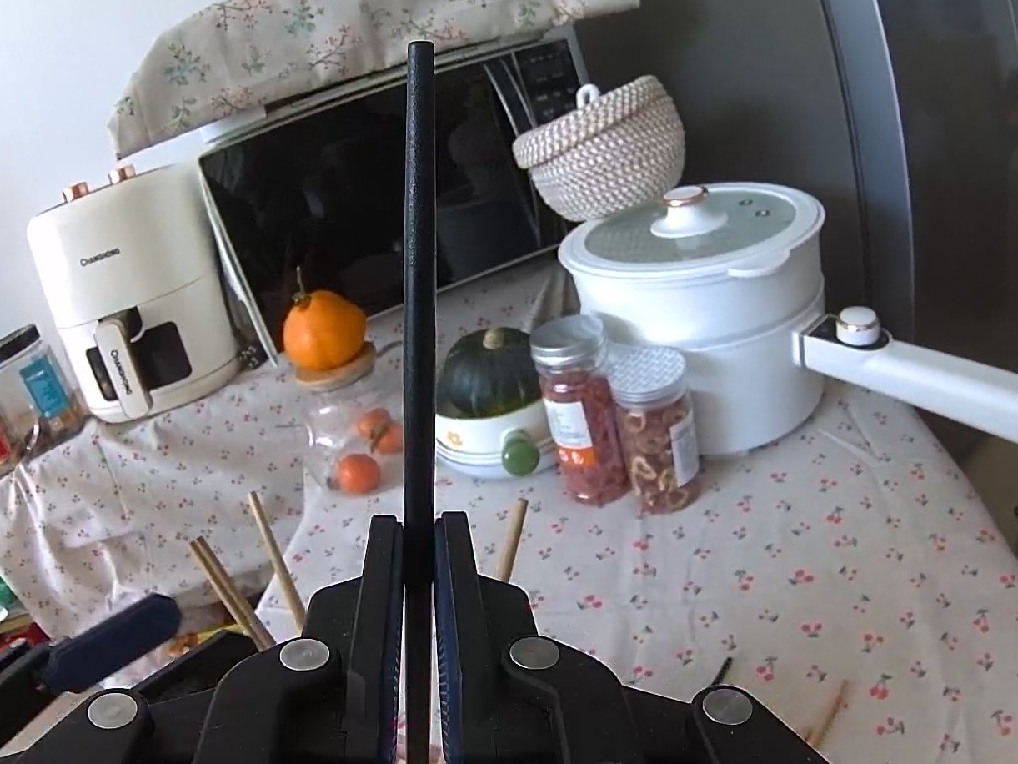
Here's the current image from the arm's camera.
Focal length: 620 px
[request] need width of the squash near <325, 328>
In inches, please. No need to be exact. Tell me briefly.
[reply] The squash near <325, 328> measures 3 inches across.
[request] Depth-wise, which is further back, the squash near <325, 328> or the white electric pot near <714, 271>? Use a full sentence.
[reply] Of the pair the squash near <325, 328> and the white electric pot near <714, 271>, the one farther out is the squash.
